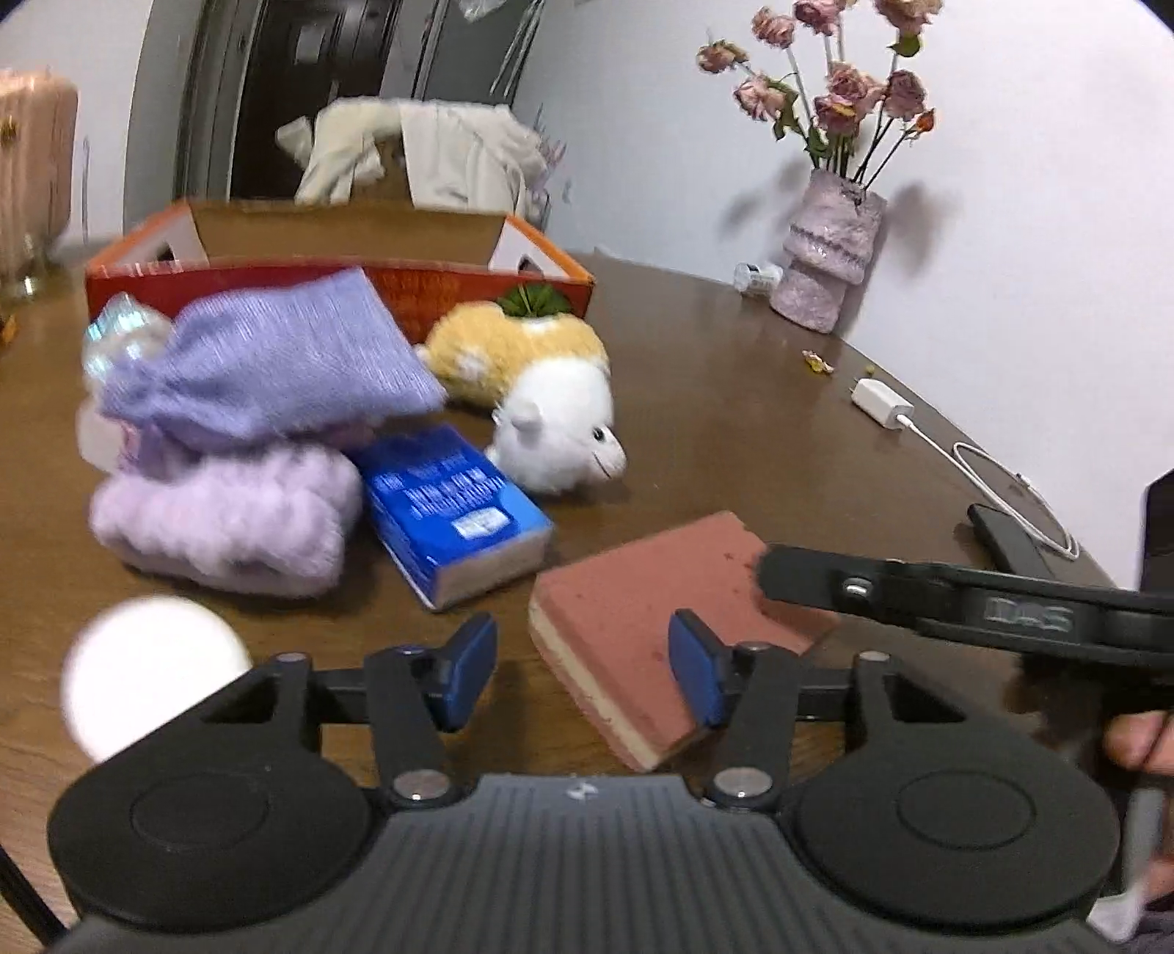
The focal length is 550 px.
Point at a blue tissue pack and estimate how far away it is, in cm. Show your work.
Pixel: (456, 507)
Edges: (378, 537), (510, 482)
Apparent span = √((510 - 378)² + (537 - 482)²) = 143 px
Actual span ≈ 5.6 cm
Distance = focal length · actual span / apparent span = 550 · 5.6 / 143 = 21.5 cm
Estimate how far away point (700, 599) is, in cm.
18.4
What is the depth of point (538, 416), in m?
0.240
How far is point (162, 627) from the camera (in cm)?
11.7
